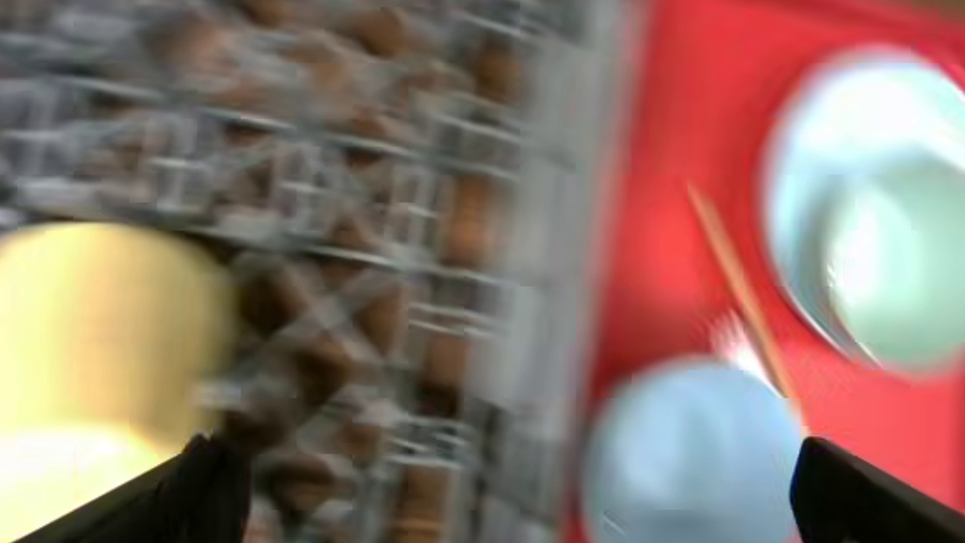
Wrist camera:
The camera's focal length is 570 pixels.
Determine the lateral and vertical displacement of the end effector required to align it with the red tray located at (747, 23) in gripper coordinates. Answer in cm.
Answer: 13.5 centimetres right, then 5.5 centimetres up.
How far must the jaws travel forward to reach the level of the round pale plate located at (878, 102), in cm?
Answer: 29.2 centimetres.
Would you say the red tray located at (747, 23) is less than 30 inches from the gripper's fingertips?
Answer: Yes.
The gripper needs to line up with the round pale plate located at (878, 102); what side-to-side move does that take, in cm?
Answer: 22.5 centimetres right.
